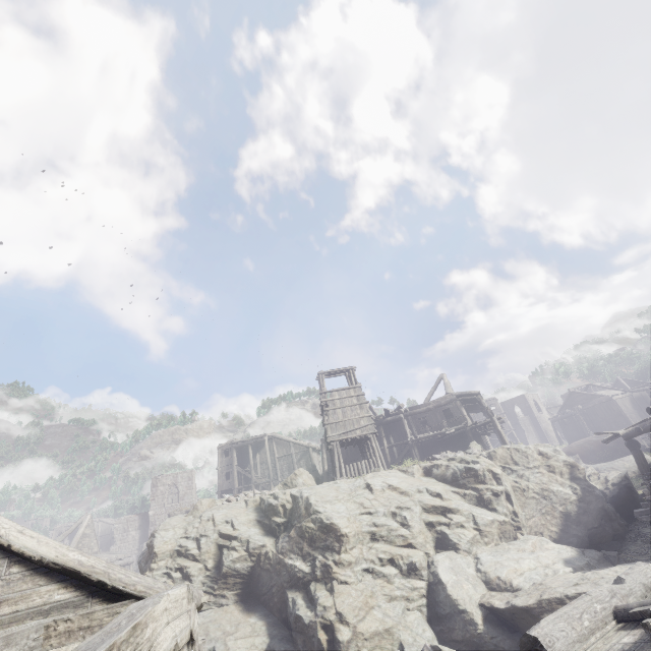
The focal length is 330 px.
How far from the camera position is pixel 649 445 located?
43031 millimetres

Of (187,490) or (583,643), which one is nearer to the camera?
(583,643)

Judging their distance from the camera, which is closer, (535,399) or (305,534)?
(305,534)

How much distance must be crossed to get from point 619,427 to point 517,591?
172 feet

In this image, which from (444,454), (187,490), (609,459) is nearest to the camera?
(444,454)

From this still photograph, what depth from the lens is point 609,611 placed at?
607 centimetres

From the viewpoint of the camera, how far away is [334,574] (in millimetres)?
12000

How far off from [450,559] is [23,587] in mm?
13351

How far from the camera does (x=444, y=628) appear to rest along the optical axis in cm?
1108

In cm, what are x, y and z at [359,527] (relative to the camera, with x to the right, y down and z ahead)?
(142, 843, 1359)

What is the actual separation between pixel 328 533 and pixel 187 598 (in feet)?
25.9

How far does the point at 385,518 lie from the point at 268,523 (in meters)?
5.40

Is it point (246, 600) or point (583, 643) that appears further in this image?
point (246, 600)

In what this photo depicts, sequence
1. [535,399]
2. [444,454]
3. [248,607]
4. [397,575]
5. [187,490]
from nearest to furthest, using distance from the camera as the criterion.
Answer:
[397,575]
[248,607]
[444,454]
[187,490]
[535,399]

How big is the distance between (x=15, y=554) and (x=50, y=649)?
5.82 ft

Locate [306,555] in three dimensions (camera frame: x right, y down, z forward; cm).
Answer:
(-75, 920, 1299)

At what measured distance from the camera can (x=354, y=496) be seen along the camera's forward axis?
15188 millimetres

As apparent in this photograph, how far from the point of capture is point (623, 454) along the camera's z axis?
114 ft

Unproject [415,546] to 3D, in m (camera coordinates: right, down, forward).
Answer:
(3.71, 9.11, 13.41)

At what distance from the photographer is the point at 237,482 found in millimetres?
40406

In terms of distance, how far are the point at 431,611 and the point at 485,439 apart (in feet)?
109

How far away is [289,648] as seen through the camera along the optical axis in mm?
11578

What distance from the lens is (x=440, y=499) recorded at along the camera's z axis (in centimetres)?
1520
